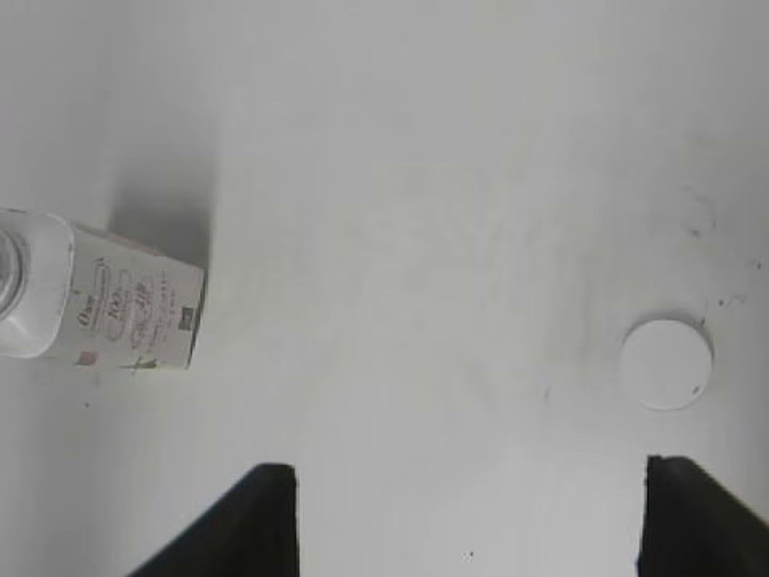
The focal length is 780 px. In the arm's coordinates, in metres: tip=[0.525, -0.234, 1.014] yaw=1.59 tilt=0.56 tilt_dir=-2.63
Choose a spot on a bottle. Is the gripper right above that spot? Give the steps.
Bottle: at (60, 289)
Spot straight below the gripper: (610, 443)
Error right in the picture ~ -0.200 m
Error up in the picture ~ 0.063 m
Picture right, in the arm's axes = (cos(yaw), sin(yaw)) = (cos(1.59), sin(1.59)) = (-0.019, 1.000)
Picture up, in the arm's axes = (-sin(yaw), cos(yaw)) = (-1.000, -0.019)
Move = error right * picture right + error up * picture up = -0.200 * (-0.019, 1.000) + 0.063 * (-1.000, -0.019) = (-0.059, -0.201) m
Target = tip + move = (0.525, -0.234) + (-0.059, -0.201) = (0.466, -0.435) m
Length of the move = sqrt((-0.059)**2 + (-0.201)**2) = 0.209 m
Lined up (within 0.02 m)? 0.209 >= 0.02, so no
